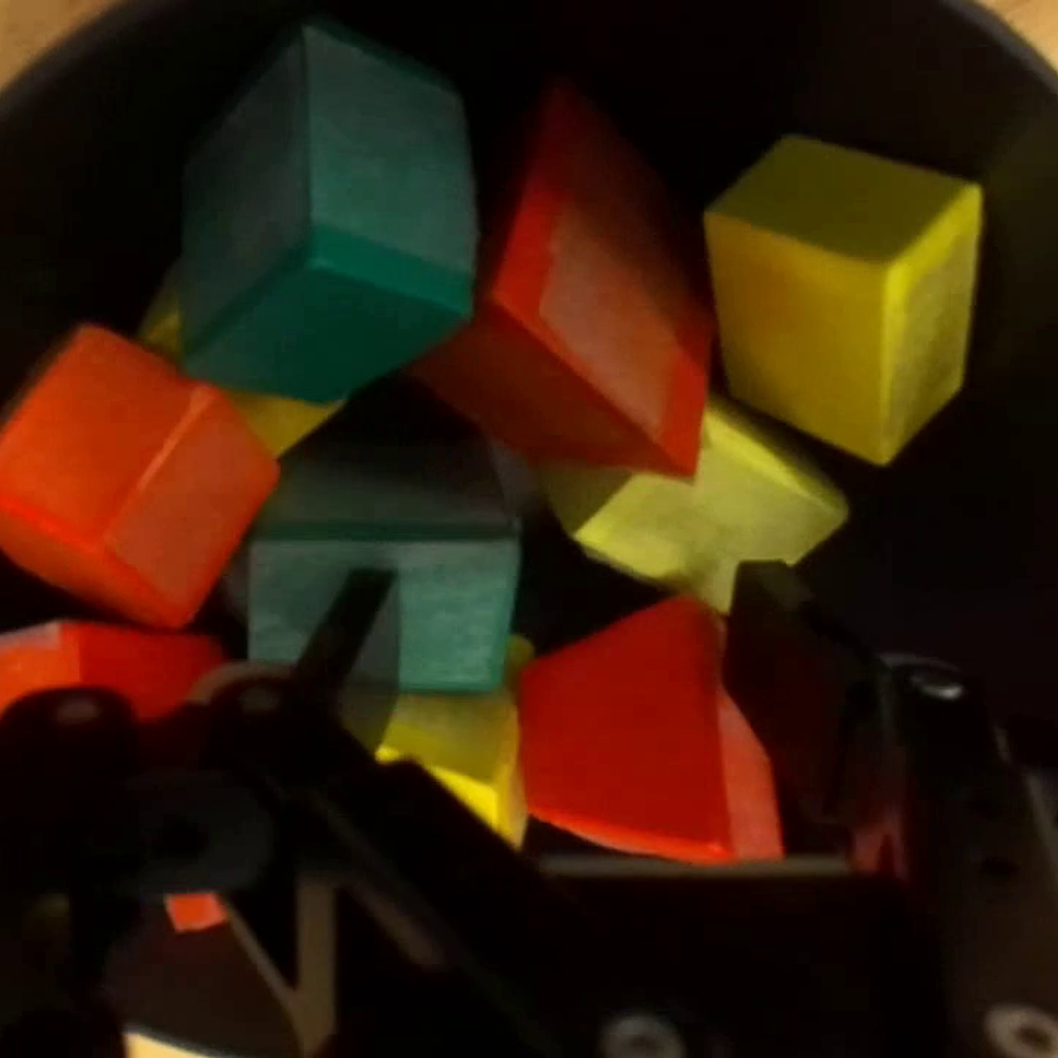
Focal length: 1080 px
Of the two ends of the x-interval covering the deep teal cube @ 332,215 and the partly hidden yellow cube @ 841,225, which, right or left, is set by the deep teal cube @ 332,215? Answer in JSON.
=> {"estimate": "left"}
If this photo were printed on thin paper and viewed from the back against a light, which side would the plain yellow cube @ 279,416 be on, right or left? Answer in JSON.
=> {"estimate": "right"}
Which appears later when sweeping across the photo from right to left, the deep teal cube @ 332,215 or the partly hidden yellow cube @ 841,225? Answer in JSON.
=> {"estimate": "the deep teal cube"}
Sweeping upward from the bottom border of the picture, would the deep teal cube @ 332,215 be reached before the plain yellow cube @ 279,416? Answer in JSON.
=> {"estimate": "no"}
